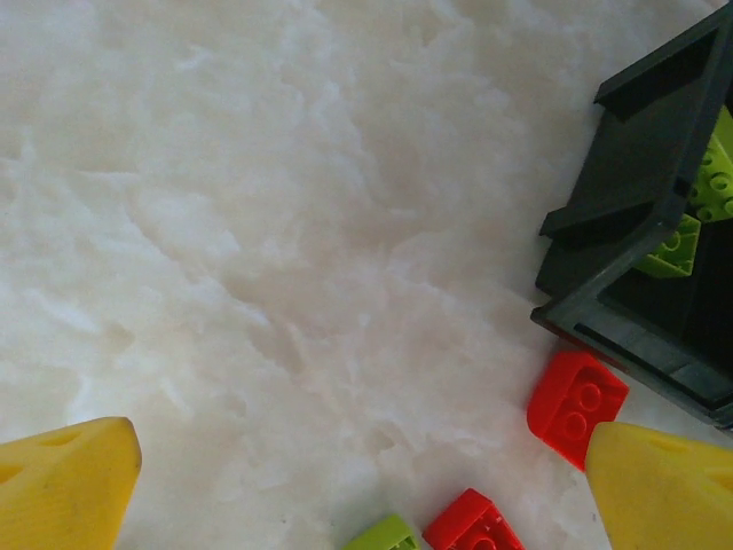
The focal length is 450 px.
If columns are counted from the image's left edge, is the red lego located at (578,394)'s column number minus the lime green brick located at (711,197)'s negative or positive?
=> negative
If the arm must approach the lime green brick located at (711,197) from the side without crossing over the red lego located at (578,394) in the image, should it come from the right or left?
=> right
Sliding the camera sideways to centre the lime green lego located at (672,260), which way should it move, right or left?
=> right
